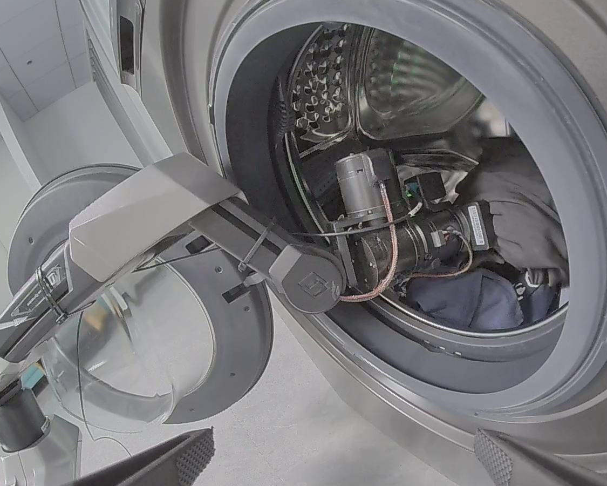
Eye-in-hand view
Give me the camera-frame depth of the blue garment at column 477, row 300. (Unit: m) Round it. 0.27 m
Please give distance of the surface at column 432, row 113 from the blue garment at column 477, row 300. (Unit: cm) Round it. 27 cm
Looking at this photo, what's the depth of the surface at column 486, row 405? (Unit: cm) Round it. 15 cm
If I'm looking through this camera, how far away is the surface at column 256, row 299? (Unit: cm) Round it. 36 cm
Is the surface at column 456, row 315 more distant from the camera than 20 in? No
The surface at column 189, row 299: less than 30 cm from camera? No
